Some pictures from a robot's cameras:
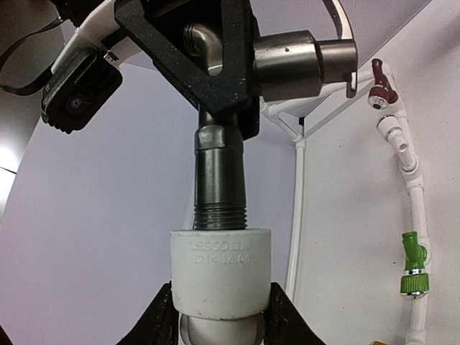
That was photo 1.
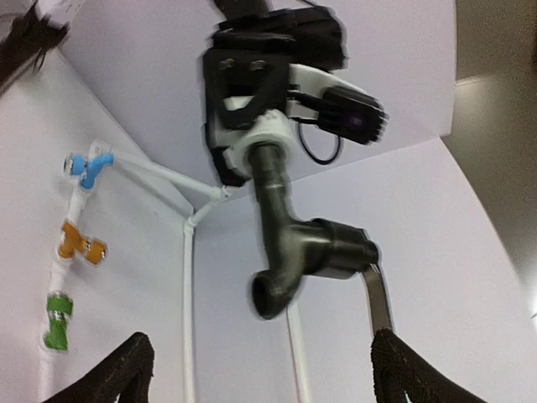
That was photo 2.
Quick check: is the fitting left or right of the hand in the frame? left
